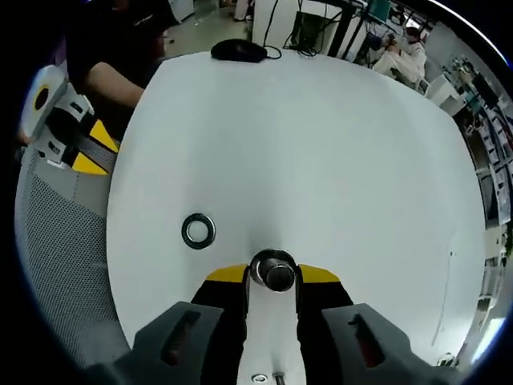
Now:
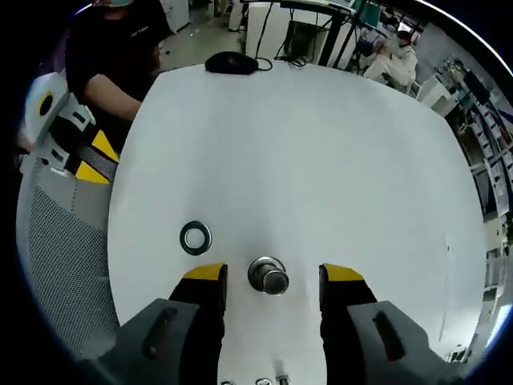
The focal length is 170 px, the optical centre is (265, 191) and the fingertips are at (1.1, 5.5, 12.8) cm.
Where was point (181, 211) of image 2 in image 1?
[183, 202]
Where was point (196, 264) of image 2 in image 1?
[198, 258]
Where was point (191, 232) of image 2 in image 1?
[193, 225]
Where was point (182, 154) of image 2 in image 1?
[185, 142]
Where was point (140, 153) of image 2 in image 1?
[141, 142]
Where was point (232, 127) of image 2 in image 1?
[239, 115]
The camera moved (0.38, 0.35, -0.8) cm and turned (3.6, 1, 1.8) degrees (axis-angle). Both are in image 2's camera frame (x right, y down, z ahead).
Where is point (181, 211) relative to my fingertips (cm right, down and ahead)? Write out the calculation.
In image 1: (183, 202)
Lens distortion: small
Without the rotation = (183, 202) rotated by (-3.6, -1, -1.8) degrees = (179, 216)
Parallax in y = 216 - 211 = 5 px, too small to triangulate
Depth ≈ 17.4 cm
Right of the camera ≈ -9.5 cm
Down from the camera ≈ 2.2 cm
Offset = (right, down, depth) - fingertips = (-9.5, 2.2, 17.4) - (1.1, 5.5, 12.8) = (-10.6, -3.3, 4.6) cm
Between the fingers? no
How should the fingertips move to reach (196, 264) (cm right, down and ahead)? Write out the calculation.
In image 1: (198, 258)
Lens distortion: too large to triangulate
Depth ≈ 15.6 cm
Right of the camera ≈ -7.2 cm
Down from the camera ≈ 7.6 cm
Offset = (right, down, depth) - fingertips = (-7.2, 7.6, 15.6) - (1.1, 5.5, 12.8) = (-8.3, 2.1, 2.8) cm
Between the fingers? no
